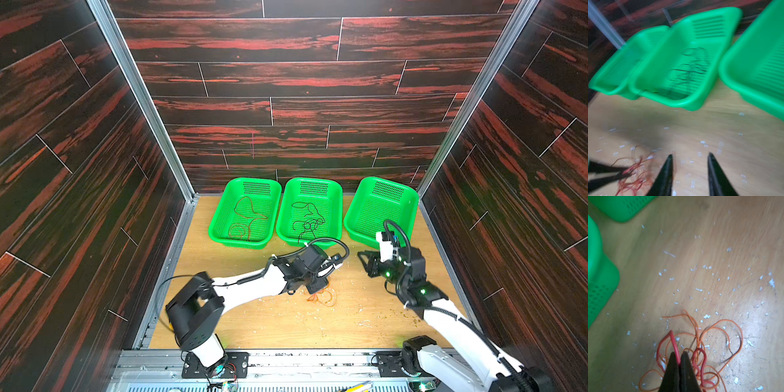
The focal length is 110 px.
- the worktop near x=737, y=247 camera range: 0.209 m
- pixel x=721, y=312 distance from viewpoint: 0.189 m
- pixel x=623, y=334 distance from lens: 0.194 m
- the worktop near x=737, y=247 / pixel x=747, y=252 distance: 0.020 m
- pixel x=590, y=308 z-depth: 0.165 m
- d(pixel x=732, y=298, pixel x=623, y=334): 0.203 m
